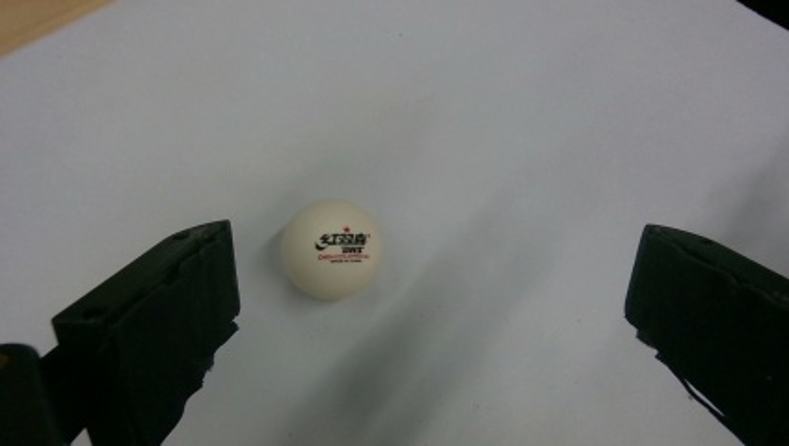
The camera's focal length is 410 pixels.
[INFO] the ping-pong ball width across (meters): 0.036
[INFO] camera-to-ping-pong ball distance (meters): 0.142
